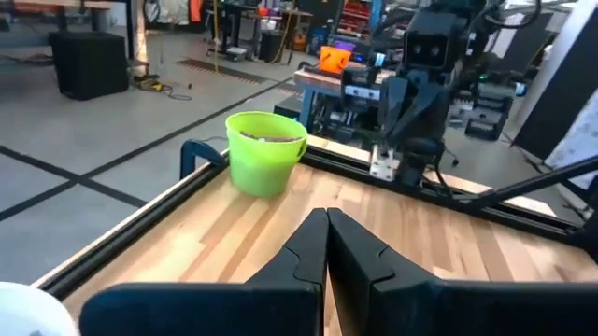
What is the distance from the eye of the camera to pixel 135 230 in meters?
0.403

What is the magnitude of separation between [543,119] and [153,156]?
169.97 inches

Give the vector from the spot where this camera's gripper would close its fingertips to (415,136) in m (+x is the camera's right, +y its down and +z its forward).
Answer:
(0.109, -0.054, 0.205)

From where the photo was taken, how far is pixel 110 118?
2752 millimetres

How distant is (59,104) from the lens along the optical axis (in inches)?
111.25

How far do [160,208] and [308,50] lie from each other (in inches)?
225.14

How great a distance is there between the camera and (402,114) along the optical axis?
0.314m

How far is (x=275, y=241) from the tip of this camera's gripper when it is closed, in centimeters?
36.2

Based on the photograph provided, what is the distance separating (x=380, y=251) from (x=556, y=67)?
16.866ft

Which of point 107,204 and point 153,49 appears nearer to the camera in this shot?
point 107,204

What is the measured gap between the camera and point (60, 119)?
8.362ft

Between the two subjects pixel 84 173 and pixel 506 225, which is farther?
pixel 84 173

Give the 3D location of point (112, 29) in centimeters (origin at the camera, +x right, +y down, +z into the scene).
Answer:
(-235.8, -177.1, 374.9)

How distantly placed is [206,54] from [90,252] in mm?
5833

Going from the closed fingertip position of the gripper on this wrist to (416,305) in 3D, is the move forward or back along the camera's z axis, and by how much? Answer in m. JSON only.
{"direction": "back", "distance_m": 0.067}

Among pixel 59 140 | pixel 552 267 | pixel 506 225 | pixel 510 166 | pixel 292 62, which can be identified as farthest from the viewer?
pixel 292 62

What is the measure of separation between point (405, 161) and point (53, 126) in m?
2.875

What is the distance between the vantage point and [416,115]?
0.299m

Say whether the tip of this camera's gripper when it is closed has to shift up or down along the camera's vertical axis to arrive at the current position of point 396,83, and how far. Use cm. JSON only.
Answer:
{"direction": "up", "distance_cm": 11.3}

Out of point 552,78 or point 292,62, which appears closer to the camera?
point 552,78

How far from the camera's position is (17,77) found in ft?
10.432

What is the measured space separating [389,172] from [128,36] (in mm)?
4387

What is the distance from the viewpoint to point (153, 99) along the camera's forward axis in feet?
11.103

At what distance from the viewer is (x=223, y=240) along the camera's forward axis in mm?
439

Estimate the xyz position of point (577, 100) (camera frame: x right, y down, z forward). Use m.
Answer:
(3.048, -0.775, 3.297)

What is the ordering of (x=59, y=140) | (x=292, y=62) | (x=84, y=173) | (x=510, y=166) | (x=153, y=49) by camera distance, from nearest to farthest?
(x=84, y=173)
(x=59, y=140)
(x=510, y=166)
(x=153, y=49)
(x=292, y=62)

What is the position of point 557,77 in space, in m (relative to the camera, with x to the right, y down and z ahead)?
(3.052, -1.105, 3.563)
